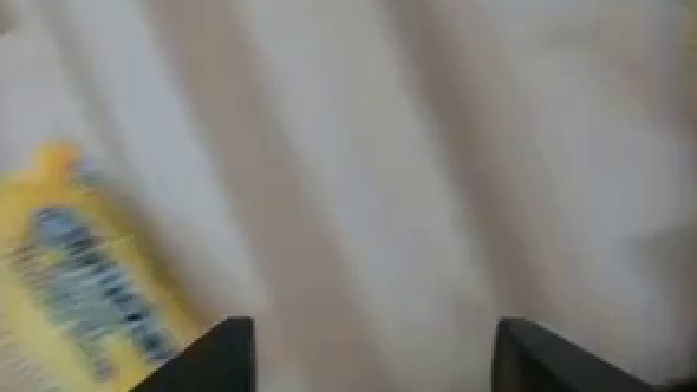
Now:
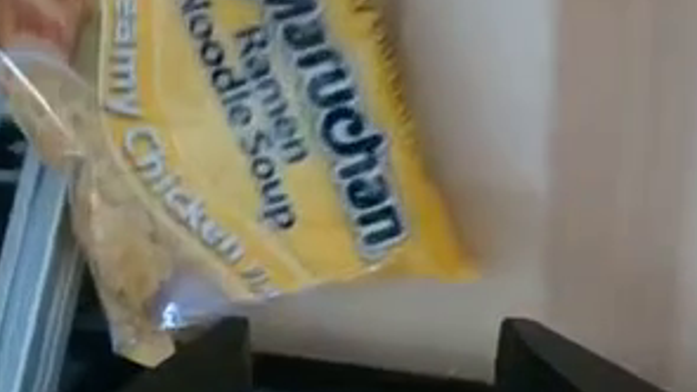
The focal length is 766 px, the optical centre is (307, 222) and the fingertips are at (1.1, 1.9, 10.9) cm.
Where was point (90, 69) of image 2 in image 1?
out of view
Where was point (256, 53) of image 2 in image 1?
[66, 276]
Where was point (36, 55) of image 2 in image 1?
out of view
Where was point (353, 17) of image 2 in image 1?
[120, 240]
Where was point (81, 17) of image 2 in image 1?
out of view
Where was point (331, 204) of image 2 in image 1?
[134, 354]
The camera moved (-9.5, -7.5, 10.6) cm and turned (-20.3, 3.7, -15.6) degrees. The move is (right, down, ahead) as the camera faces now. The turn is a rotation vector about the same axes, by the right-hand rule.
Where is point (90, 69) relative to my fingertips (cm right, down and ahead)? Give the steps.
Match in image 1: out of view, so can't triangulate
Estimated depth ≈ 19.0 cm
Right of the camera = (x - centre x) × depth / focal length = (90 - 307) × 19.0 / 766 = -5.4 cm
Down from the camera = (y - centre y) × depth / focal length = (69 - 222) × 19.0 / 766 = -3.8 cm
From the fingertips = (right, down, depth) - fingertips = (-5.4, -3.8, 19.0) - (1.1, 1.9, 10.9) = (-6.5, -5.7, 8.1) cm
Between the fingers? no
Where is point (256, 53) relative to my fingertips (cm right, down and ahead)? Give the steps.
Match in image 1: (66, 276)
Lens distortion: small
Corrected for the turn = (66, 276) rotated by (20.3, -3.7, 15.6) degrees = (28, -82)
Shift in x = 28 - 256 = -228 px
Pixels from centre = 28 - 307 = -279 px
Depth = (focal length × move right - pixels from centre × move ahead) / shift = (766 × (-9.5) - (-279) × 10.6) / (-228) = (-7277 - (-2957.4)) / (-228) = -4319.6 / (-228) = 18.9 cm
Right of the camera = (x - centre x) × depth / focal length = (256 - 307) × 18.9 / 766 = -1.3 cm
Down from the camera = (y - centre y) × depth / focal length = (53 - 222) × 18.9 / 766 = -4.2 cm
From the fingertips = (right, down, depth) - fingertips = (-1.3, -4.2, 18.9) - (1.1, 1.9, 10.9) = (-2.4, -6.1, 8.0) cm
Between the fingers? no
